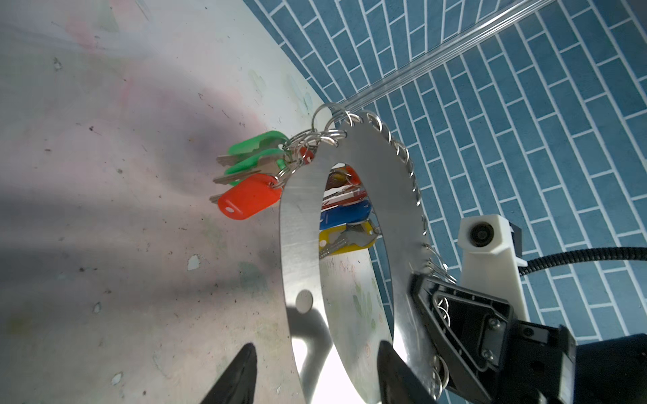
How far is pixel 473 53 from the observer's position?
1.993 ft

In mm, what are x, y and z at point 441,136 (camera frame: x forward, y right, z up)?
(631, 355, 218)

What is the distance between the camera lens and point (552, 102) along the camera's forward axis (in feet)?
1.742

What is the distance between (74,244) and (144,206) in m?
0.042

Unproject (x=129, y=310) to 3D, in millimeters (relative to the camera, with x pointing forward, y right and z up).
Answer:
(131, -107, -48)

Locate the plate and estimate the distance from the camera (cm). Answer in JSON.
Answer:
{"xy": [301, 245], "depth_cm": 9.3}

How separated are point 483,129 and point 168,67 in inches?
27.33

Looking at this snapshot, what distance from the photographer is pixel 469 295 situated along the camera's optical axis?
149mm

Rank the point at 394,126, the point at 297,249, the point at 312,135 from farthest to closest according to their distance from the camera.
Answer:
the point at 394,126 > the point at 312,135 > the point at 297,249

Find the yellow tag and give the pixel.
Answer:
(346, 249)

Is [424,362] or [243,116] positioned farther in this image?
[243,116]

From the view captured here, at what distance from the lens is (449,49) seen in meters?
0.614

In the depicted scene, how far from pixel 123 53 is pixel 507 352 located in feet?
1.071

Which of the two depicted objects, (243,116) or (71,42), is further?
(243,116)

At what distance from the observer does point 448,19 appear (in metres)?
0.551

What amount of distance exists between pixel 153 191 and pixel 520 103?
2.553ft

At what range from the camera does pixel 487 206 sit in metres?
0.576

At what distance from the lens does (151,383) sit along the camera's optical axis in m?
0.130

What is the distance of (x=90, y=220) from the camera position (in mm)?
127
